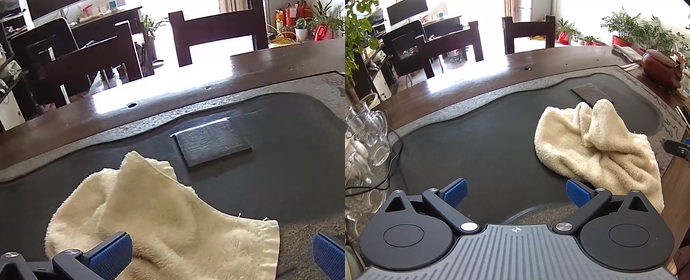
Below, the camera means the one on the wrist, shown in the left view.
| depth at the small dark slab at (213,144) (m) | 0.46 |
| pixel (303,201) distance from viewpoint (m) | 0.33 |
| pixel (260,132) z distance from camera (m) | 0.47 |
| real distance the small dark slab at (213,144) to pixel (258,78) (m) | 0.29 |
